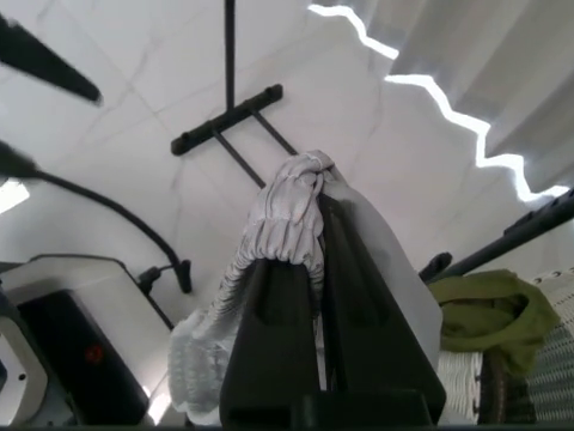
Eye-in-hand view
How far away from the viewer does pixel <455, 24> sit in millimetres? No need to be exact. Reply in plain English. The estimated depth of pixel <455, 24> from the camera is 1145mm.
How far away from the viewer does pixel <160, 36> sit in millimetres? No need to be exact. Reply in plain English. The estimated depth of pixel <160, 36> from the camera is 1300mm.
How far away from the viewer does pixel <118, 275> sit in millimetres? No need to be exact. Reply in plain English. The estimated depth of pixel <118, 275> from the camera is 683mm.
How far away from the viewer does pixel <11, 407> sit in millimetres? No need to be exact. Reply in plain English. The estimated depth of pixel <11, 407> from the camera is 402mm.
How far away from the viewer does pixel <331, 127> sit in millimetres? No need to be exact. Reply in plain English. The estimated depth of pixel <331, 127> from the camera is 1221mm.
How far away from the viewer does pixel <364, 122> sit in millimetres? No need to be exact. Reply in plain English. The estimated depth of pixel <364, 122> from the camera is 1245mm.
Depth of pixel <508, 85> from the viewer in millimetres? No need to be exact. Reply in plain English. The estimated depth of pixel <508, 85> from the camera is 1124mm.
How much is the distance from pixel <118, 275> to pixel <455, 24> in millimetres? No need to be exact. Reply in plain English. Between pixel <118, 275> and pixel <455, 24>, the distance is 1143mm.
